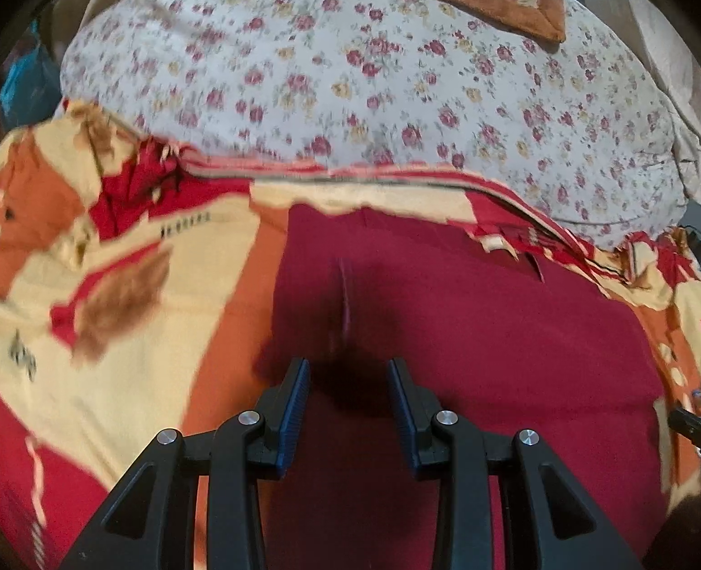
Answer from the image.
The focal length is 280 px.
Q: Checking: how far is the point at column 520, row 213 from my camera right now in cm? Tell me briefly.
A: Maybe 32.1 centimetres.
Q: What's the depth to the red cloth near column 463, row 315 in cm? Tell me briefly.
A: 16.8 centimetres from the camera.
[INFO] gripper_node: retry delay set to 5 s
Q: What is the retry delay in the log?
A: The retry delay is 5 s.
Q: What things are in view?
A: A folded maroon cloth, a multicolored patterned cloth, a pale floral fabric item and black gripper fingers are in view.
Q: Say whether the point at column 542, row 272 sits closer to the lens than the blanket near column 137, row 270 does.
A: No.
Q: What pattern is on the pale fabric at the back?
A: Small scattered flowers
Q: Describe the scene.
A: A folded maroon cloth lies on a patterned cloth in yellow, orange and red. Behind it is a pale fabric item with a floral print. Black gripper fingers reach in from the bottom of the view.
